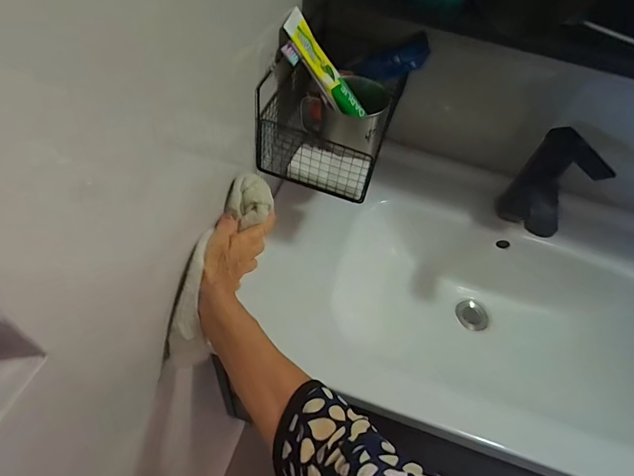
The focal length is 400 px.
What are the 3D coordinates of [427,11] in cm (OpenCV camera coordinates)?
(14.1, -28.7, 51.2)

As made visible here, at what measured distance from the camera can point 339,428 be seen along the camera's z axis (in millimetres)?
335

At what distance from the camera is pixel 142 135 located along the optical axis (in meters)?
0.651

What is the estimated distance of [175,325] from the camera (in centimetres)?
42.6

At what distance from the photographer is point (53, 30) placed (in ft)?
1.888

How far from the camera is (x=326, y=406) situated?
34.6 centimetres

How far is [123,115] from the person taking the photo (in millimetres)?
638

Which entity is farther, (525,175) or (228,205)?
(525,175)

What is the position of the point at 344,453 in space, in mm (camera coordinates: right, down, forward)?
(21, 167, 313)

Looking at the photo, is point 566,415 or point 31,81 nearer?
point 566,415

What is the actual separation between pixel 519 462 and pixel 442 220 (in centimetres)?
40.8

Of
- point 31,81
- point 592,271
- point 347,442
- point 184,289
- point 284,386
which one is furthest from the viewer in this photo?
point 592,271

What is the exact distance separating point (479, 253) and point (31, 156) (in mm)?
760

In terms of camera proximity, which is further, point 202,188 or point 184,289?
point 202,188

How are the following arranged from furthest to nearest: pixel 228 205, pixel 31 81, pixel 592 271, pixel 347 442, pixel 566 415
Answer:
pixel 592 271 → pixel 31 81 → pixel 566 415 → pixel 228 205 → pixel 347 442

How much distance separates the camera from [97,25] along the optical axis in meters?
0.583

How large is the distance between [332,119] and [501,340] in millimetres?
505

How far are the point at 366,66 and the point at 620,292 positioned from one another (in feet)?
1.836

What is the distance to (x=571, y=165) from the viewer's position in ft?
1.932

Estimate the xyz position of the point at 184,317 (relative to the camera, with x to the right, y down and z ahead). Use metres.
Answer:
(-0.137, 0.082, 0.418)

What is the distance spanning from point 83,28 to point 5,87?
13.8 centimetres

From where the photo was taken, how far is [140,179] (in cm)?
68.0

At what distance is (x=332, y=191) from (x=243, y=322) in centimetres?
22.5
